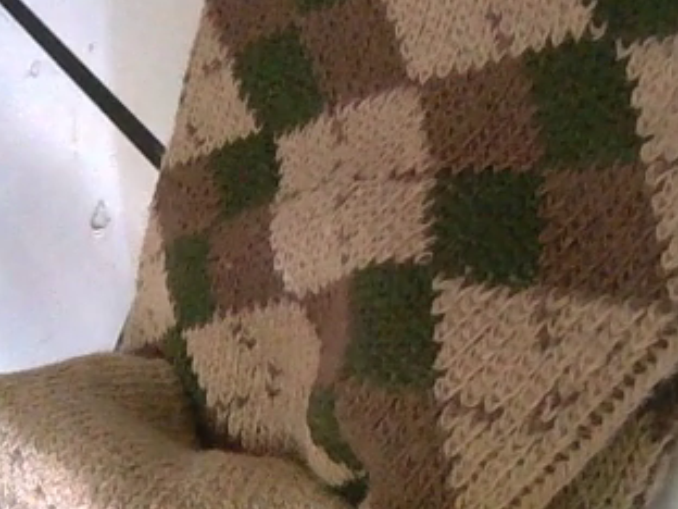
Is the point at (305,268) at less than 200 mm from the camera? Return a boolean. true
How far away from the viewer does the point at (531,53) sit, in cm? 7.7 cm, roughly.
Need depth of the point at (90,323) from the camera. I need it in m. It's roughly 0.150 m from the lens.
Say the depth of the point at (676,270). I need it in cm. Somewhere near 6.9 cm.
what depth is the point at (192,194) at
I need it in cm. Approximately 11.5 cm.
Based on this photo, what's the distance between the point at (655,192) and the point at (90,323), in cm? That's roughly 10.8 cm.
